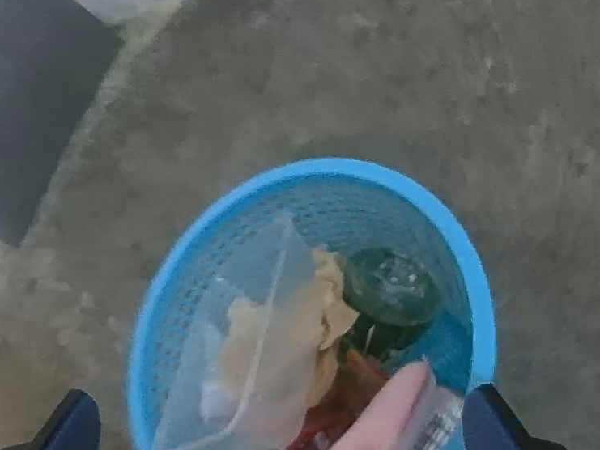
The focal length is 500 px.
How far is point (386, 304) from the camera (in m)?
0.300
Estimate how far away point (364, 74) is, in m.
0.615
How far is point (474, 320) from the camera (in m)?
0.231
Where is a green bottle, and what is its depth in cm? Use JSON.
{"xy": [393, 296], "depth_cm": 30.4}
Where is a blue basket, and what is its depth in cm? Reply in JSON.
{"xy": [348, 205], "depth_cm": 32.8}
